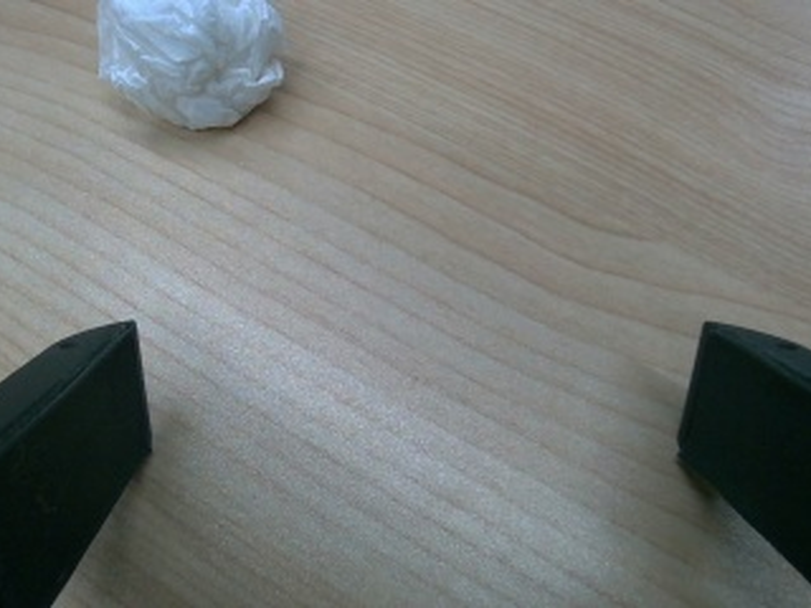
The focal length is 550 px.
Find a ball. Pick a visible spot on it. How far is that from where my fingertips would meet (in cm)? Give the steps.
Where the fingertips would meet: at (407, 335), depth: about 11.2 cm
Ball: at (193, 59), depth: about 11.0 cm
Forward = object depth - fingertip depth = 11.0 - 11.2 = -0.2 cm
Right of the fingertips: about -4.3 cm
Down from the fingertips: about -5.6 cm
Total distance = sqrt(forward^2 + right^2 + down^2) = sqrt((-0.2)^2 + (-4.3)^2 + (-5.6)^2) = 7.1 cm
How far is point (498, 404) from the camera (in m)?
0.100
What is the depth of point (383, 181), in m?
0.122
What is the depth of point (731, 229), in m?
0.116
